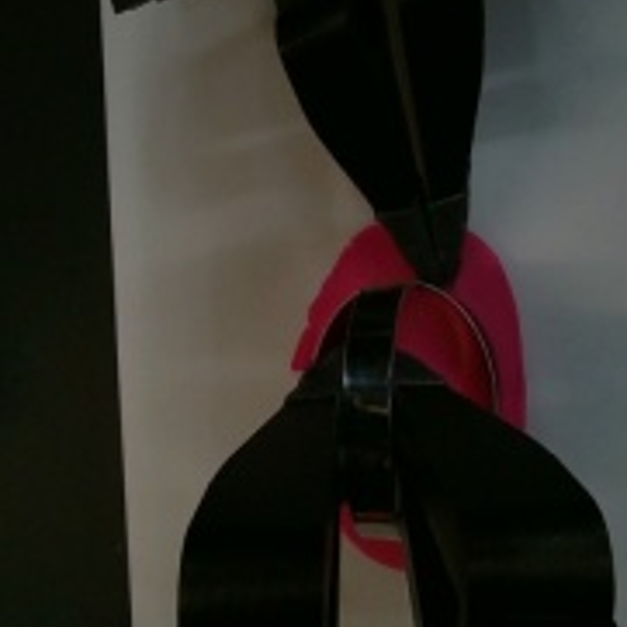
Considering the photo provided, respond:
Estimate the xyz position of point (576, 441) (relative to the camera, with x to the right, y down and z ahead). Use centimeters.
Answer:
(8.7, 3.2, 17.5)

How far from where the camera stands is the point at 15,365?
233 millimetres

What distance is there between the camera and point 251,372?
0.675 feet

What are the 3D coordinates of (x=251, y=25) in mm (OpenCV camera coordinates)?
(-24, -84, 212)

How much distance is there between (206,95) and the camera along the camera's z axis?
0.707ft

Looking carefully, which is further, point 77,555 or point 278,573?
point 77,555

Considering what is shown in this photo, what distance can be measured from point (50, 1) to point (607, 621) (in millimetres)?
262

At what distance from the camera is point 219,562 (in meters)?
0.072

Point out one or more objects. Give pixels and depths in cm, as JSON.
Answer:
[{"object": "round metal cutter", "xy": [358, 427], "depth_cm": 10.4}, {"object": "flat pink dough disc", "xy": [497, 306], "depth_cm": 17.5}, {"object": "white cutting board", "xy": [219, 289], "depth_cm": 21.0}]

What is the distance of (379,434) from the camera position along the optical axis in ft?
0.337

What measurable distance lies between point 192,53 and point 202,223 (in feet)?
0.171

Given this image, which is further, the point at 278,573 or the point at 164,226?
the point at 164,226

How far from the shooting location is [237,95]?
0.212 metres

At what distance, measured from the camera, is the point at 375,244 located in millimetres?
189

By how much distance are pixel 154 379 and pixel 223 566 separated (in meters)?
0.154

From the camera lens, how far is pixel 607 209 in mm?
175

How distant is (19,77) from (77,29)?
0.032 metres
